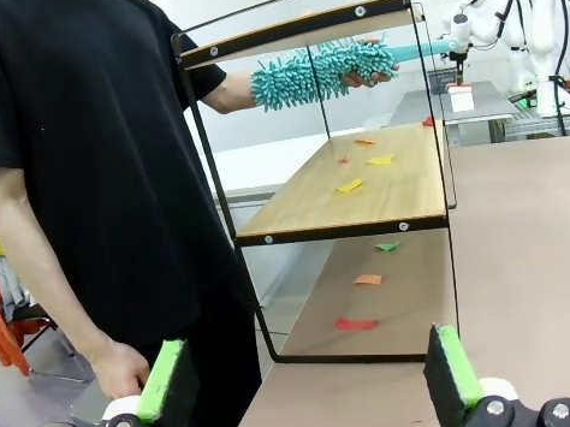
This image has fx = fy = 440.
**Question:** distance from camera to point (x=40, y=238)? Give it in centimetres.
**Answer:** 49

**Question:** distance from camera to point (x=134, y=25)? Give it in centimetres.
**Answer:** 61

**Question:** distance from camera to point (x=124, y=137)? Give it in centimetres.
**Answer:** 56

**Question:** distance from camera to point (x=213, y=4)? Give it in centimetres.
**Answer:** 226

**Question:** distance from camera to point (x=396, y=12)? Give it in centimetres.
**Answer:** 33

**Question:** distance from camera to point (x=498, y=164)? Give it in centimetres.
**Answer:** 88

